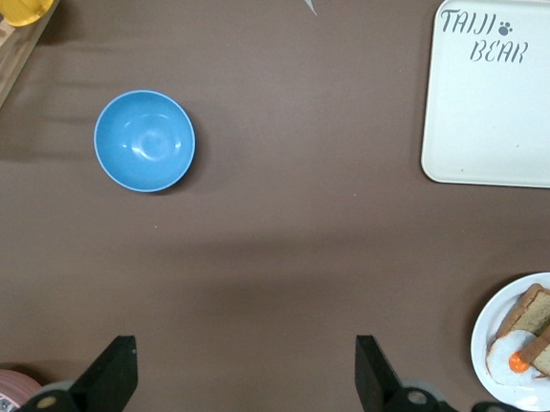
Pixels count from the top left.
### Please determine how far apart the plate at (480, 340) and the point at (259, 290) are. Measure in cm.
34.3 centimetres

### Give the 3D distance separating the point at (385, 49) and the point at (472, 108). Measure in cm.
15.5 centimetres

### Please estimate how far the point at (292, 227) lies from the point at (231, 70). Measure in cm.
24.6 centimetres

